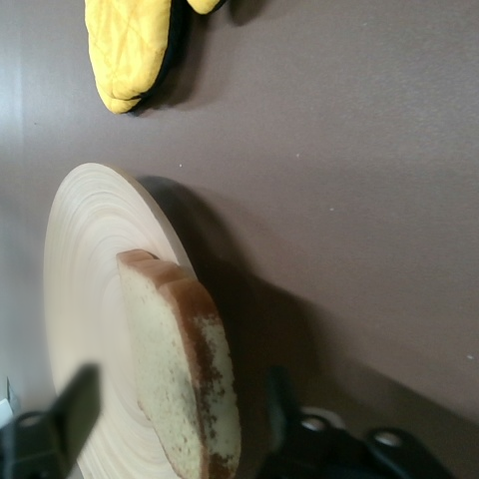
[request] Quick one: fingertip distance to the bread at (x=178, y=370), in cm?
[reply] 0.6 centimeters
